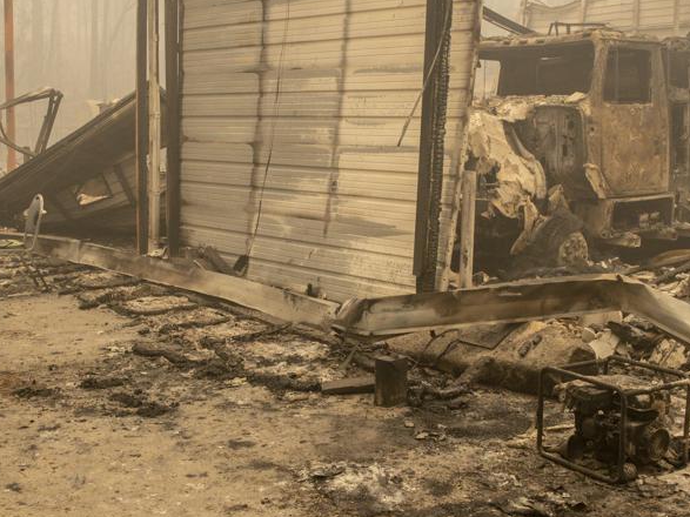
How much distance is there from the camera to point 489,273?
8522mm

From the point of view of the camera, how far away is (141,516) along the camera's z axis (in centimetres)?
356

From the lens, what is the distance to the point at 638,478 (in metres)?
3.93

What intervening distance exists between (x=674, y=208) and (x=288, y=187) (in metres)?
4.80

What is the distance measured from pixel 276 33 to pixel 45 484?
4.63 metres

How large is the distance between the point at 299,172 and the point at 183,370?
7.27 ft

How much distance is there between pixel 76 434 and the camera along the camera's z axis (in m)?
4.50

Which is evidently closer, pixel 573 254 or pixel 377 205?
pixel 377 205

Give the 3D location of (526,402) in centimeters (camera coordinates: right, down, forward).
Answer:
(104, 83, 503)

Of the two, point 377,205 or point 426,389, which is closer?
point 426,389

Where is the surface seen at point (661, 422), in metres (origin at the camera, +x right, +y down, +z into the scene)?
(1.47, 0.76, 4.07)

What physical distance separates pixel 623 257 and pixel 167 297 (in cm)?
537

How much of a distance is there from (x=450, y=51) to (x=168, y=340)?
2940 mm

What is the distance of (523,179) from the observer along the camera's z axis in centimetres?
813

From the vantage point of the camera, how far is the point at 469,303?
5.18 metres

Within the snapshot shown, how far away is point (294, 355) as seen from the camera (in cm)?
602

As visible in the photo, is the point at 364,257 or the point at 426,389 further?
the point at 364,257

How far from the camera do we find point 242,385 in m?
5.34

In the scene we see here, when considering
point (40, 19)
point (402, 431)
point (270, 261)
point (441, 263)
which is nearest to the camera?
point (402, 431)

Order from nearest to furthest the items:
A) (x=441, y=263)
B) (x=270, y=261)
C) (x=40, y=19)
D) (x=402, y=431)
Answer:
(x=402, y=431)
(x=441, y=263)
(x=270, y=261)
(x=40, y=19)

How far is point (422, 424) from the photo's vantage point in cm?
465

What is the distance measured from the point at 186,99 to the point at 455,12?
3.13 m

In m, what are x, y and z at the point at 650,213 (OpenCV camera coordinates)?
(3.34, -0.50, 9.51)
